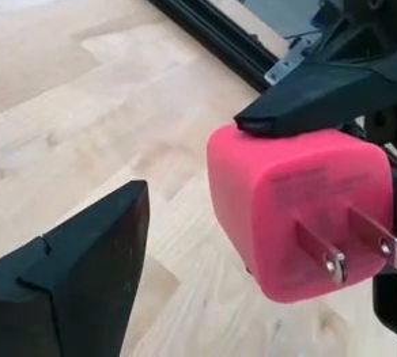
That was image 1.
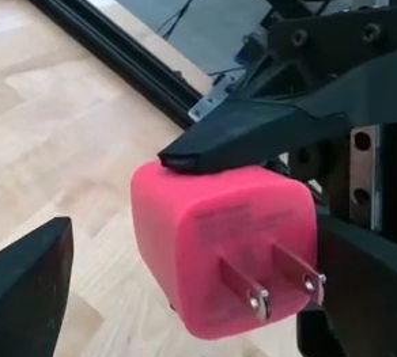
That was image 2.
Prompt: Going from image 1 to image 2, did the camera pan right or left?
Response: Right.

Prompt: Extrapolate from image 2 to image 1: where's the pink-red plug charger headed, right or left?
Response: Right.

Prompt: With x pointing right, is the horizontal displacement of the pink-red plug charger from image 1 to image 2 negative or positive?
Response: Negative.

